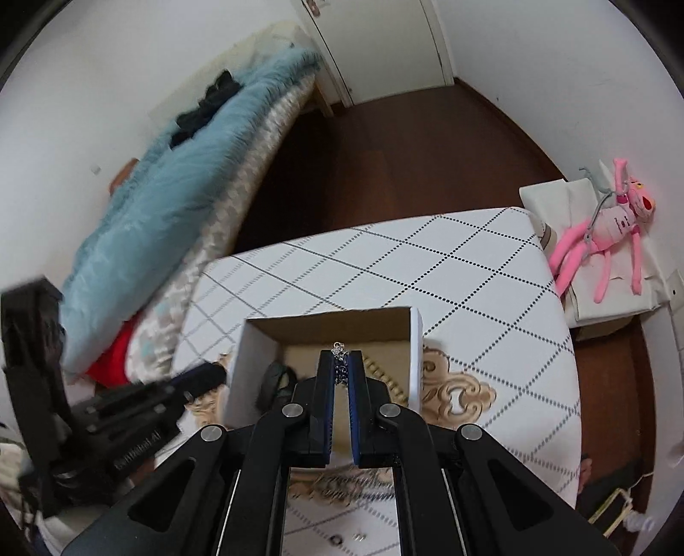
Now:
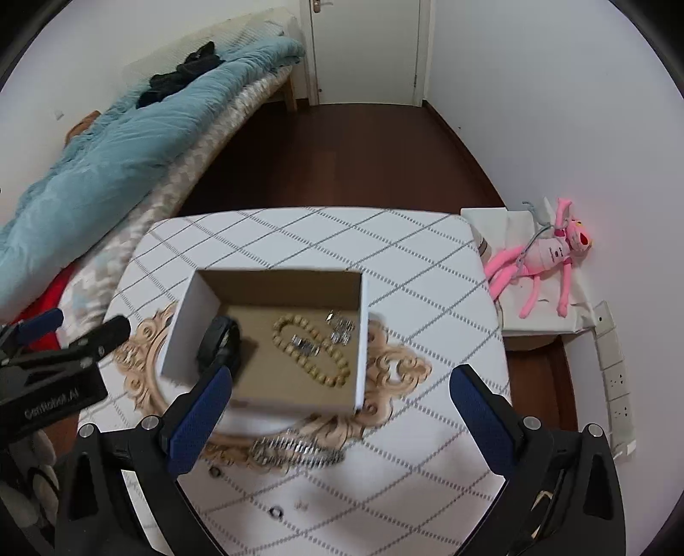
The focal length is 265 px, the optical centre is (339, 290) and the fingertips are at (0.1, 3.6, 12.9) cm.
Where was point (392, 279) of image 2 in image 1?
[450, 299]
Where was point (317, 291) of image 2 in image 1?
[370, 327]
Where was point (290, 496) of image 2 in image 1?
[350, 526]
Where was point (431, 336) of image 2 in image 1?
[495, 359]
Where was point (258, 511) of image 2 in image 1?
[320, 539]
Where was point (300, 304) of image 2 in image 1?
[356, 340]
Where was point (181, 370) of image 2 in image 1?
[243, 414]
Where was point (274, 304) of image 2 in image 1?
[330, 341]
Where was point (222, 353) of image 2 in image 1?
[283, 395]
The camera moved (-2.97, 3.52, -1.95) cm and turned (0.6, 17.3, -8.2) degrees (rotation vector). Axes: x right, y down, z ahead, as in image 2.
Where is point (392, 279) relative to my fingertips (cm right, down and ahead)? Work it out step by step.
Match in image 1: (450, 299)
Lens distortion: small
With the camera's turn undone = (450, 299) rotated by (-0.6, -17.3, 8.2) degrees = (362, 310)
Shift in y = 310 − 279 = 31 px
Pixels from centre = 310 − 290 = 20 px
Depth = (focal length × move down − pixels from centre × move ahead) ÷ shift = (265 × 3.52 − 20 × (-1.95)) ÷ 31 = (932.8 − (-39)) ÷ 31 = 971.8 ÷ 31 = 31.3 cm
Right of the camera = (x − centre x) × depth ÷ focal length = (392 − 339) × 31.3 ÷ 265 = 6.3 cm
Down from the camera = (y − centre y) × depth ÷ focal length = (279 − 290) × 31.3 ÷ 265 = -1.3 cm
From the fingertips = (right, down, depth) − fingertips = (6.3, -1.3, 31.3) − (0.1, 3.6, 12.9) = (6.2, -4.9, 18.4) cm
Would closing now pinch that exact spot? no
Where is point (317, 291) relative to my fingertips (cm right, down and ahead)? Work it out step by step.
Match in image 1: (370, 327)
Lens distortion: small
With the camera's turn undone = (370, 327) rotated by (-0.6, -17.3, 8.2) degrees = (284, 329)
Shift in y = 329 − 291 = 38 px
Pixels from centre = 329 − 290 = 39 px
Depth = (focal length × move down − pixels from centre × move ahead) ÷ shift = (265 × 3.52 − 39 × (-1.95)) ÷ 38 = (932.8 − (-76.05)) ÷ 38 = 1008.85 ÷ 38 = 26.5 cm
Right of the camera = (x − centre x) × depth ÷ focal length = (317 − 339) × 26.5 ÷ 265 = -2.2 cm
Down from the camera = (y − centre y) × depth ÷ focal length = (291 − 290) × 26.5 ÷ 265 = 0.1 cm
From the fingertips = (right, down, depth) − fingertips = (-2.2, 0.1, 26.5) − (0.1, 3.6, 12.9) = (-2.3, -3.5, 13.6) cm
Would closing now pinch that exact spot? no
